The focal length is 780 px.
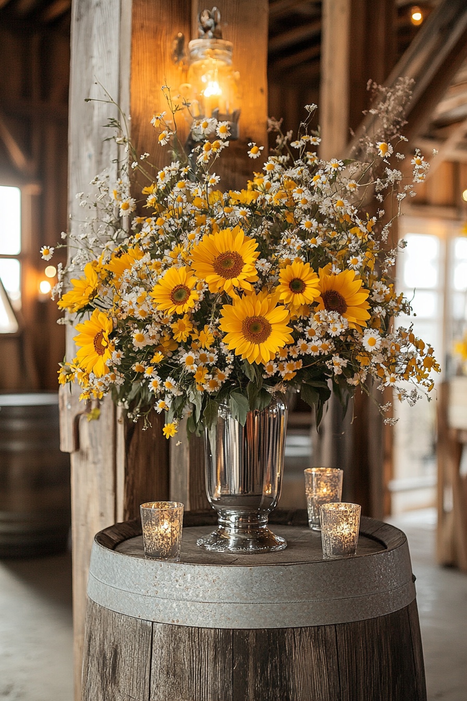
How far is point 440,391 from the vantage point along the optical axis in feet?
14.9

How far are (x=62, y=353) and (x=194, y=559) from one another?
5.54 meters

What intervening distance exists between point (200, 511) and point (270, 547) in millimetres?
349

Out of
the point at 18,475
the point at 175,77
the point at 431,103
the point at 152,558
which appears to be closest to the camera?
the point at 152,558

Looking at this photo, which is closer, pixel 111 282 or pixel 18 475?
pixel 111 282

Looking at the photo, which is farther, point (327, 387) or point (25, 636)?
point (25, 636)

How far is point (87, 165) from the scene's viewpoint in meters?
2.01

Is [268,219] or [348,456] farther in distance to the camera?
[348,456]

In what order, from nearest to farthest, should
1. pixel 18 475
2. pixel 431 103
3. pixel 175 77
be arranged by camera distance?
pixel 175 77 → pixel 431 103 → pixel 18 475

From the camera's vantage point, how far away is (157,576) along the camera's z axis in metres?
1.26

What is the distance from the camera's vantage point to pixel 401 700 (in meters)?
1.29

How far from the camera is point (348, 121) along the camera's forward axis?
10.5 feet

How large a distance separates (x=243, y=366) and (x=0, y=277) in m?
5.62

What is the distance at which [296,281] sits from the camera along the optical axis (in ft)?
4.22

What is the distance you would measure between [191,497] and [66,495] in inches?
104

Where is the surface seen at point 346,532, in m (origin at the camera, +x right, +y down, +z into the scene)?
(0.20, 0.32, 1.38)

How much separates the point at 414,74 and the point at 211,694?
247 centimetres

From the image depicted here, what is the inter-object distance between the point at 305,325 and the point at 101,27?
3.61 feet

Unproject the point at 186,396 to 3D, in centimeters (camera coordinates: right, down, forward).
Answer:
(-9, 8, 141)

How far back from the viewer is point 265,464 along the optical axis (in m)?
1.46

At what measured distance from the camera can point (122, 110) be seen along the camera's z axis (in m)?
1.91

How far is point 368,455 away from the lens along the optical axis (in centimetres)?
341

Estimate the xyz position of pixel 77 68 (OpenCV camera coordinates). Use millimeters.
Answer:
(-412, -747, 2068)
